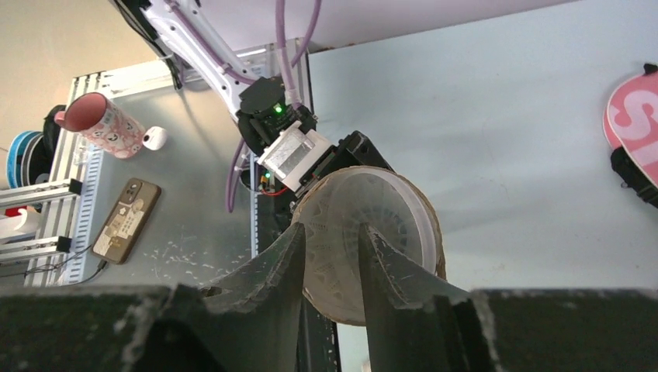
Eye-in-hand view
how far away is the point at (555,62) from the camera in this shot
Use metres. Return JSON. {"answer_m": 0.632}
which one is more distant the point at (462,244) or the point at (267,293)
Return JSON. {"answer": "point at (462,244)"}
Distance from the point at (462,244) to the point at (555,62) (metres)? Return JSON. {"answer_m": 0.406}
